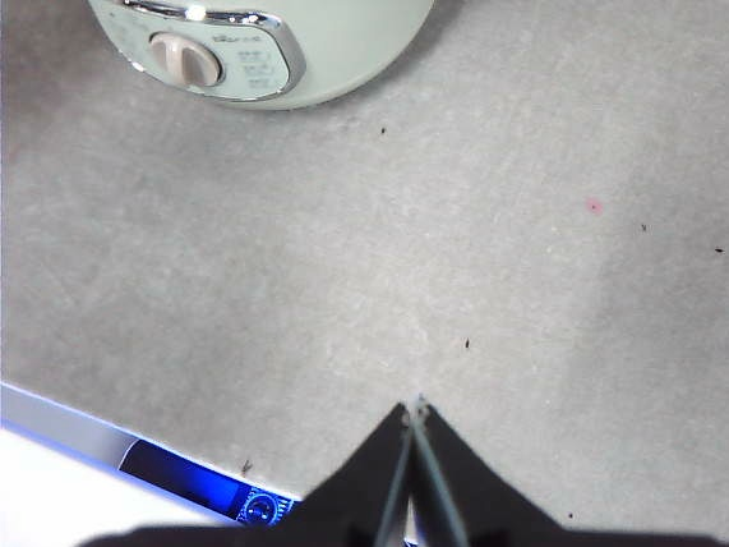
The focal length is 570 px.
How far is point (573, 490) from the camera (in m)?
0.372
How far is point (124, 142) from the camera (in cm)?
41.9
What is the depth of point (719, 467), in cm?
37.4
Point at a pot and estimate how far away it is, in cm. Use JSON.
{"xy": [359, 53], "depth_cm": 36.8}
